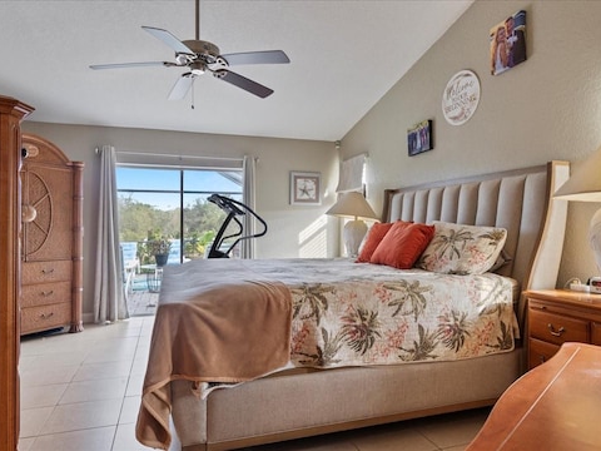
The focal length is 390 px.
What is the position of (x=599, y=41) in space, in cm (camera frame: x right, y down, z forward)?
(163, -100, 213)

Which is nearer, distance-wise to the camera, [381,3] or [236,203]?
[381,3]

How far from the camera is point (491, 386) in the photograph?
2158 millimetres

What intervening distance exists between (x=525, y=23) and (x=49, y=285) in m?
4.74

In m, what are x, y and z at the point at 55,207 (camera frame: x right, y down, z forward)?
(-2.54, -0.19, 4.10)

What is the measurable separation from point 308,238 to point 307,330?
365cm

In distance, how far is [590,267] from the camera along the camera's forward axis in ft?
7.28

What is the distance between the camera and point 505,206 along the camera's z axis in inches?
102

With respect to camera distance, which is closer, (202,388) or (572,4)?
(202,388)

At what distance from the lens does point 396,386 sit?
1963 mm

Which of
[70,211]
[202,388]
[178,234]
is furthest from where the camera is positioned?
[178,234]

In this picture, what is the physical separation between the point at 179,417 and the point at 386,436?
42.0 inches

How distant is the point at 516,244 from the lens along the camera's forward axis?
2.48m

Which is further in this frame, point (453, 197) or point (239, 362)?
point (453, 197)

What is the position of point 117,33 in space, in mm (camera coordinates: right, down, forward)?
(-1430, -1499, 3075)

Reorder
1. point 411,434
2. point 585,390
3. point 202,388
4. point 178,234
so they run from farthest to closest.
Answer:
1. point 178,234
2. point 411,434
3. point 202,388
4. point 585,390

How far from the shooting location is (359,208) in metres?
4.20

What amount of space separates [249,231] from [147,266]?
1465mm

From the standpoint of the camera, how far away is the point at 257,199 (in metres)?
5.21

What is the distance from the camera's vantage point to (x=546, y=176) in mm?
2306

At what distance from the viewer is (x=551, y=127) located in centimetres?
240

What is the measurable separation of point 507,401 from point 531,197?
2002 millimetres

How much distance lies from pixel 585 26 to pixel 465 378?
208 centimetres
